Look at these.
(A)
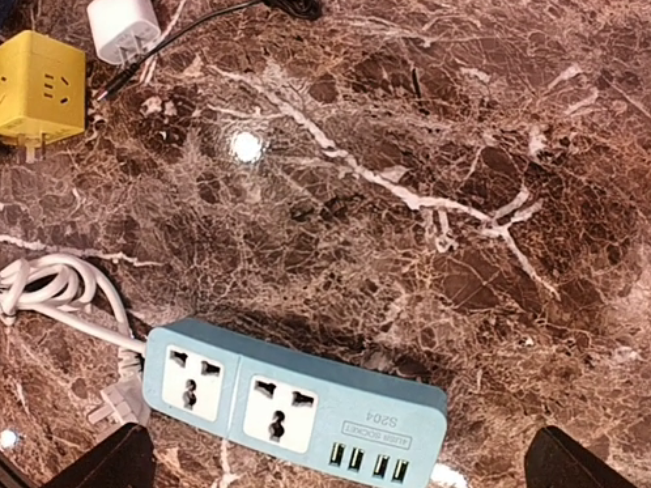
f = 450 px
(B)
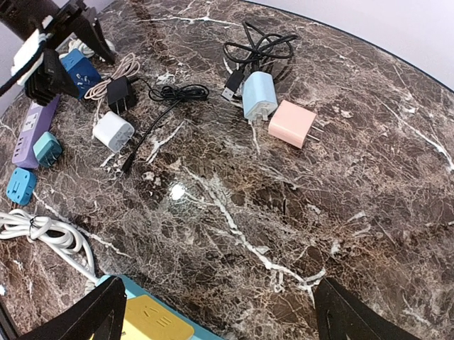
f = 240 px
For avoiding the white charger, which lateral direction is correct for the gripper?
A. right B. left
A
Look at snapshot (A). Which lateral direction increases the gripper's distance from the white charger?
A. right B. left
A
